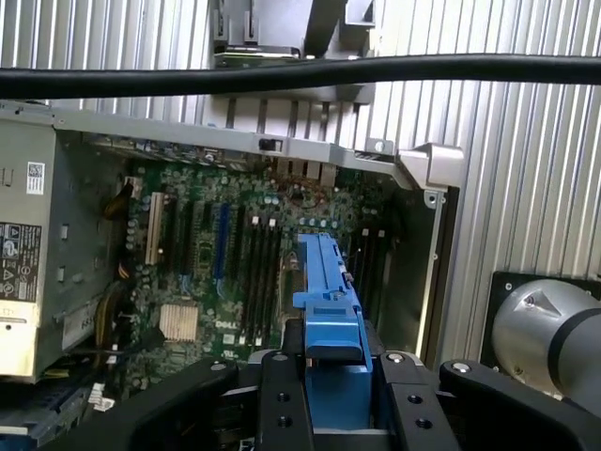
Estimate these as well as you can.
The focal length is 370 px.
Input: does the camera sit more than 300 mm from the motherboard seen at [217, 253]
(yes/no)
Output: Yes
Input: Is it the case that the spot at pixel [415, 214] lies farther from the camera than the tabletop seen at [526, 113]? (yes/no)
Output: No
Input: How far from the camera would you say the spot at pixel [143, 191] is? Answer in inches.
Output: Depth: 17.5 in.
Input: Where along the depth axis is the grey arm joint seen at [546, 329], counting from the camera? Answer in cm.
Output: Roughly 44.8 cm.
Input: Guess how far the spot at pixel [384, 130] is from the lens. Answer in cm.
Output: It's about 48.4 cm away.
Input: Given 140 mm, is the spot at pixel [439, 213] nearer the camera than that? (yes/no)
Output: No
